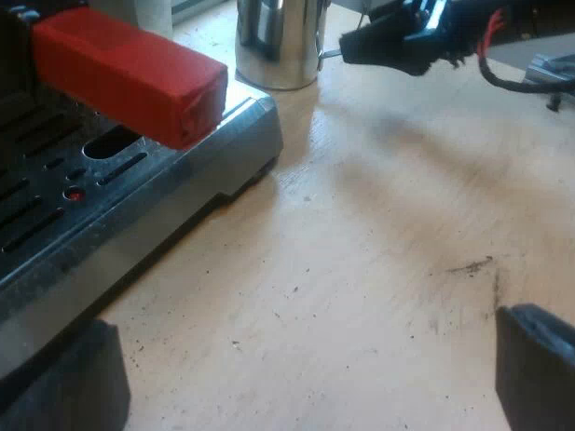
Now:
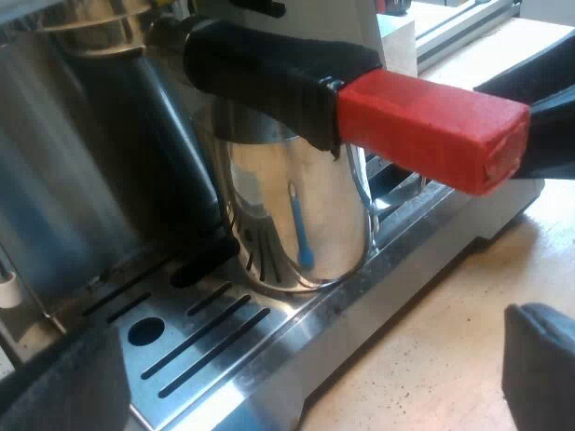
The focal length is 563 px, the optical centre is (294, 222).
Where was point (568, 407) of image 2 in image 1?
on the gripper
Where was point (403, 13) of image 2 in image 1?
out of view
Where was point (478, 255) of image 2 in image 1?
[221, 211]
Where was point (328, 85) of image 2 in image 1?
[20, 15]
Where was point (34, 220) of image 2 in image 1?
out of view
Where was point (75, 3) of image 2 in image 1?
out of view
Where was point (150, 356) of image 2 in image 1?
out of view
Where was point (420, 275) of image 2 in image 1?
[161, 229]
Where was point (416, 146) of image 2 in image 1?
[115, 94]
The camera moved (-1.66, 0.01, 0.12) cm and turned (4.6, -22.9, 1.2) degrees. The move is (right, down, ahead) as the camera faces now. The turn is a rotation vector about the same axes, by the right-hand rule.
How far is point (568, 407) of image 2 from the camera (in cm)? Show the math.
Same point in image 1: it moves with the camera, so can't triangulate
Depth ≈ 9.4 cm
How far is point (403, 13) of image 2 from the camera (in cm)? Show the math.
Same point in image 1: out of view, so can't triangulate
Depth ≈ 72.5 cm
